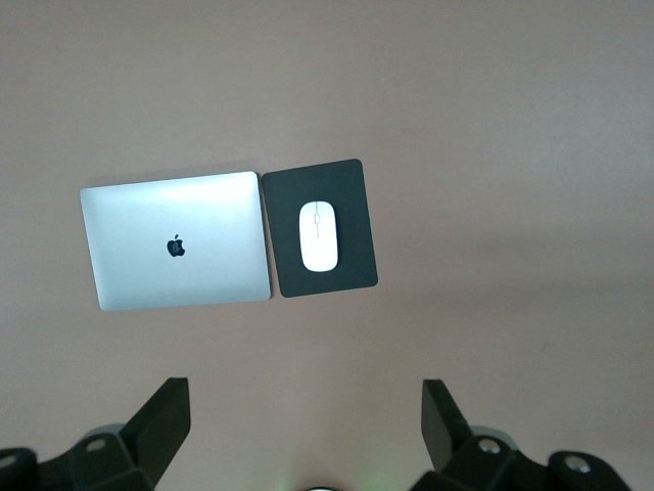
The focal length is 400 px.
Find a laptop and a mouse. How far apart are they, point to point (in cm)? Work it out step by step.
Laptop: pixel (174, 242), depth ~ 65.6 cm
Mouse: pixel (319, 242), depth ~ 62.6 cm
Offset in the image plane ~ 24.2 cm
Depth offset = 65.6 - 62.6 = 3.0 cm
Distance = sqrt(offset in the image plane**2 + depth offset**2) = sqrt(24.2**2 + 3.0**2) = 24.4 cm
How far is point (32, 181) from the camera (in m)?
0.663
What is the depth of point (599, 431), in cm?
66.9
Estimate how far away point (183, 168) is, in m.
0.645
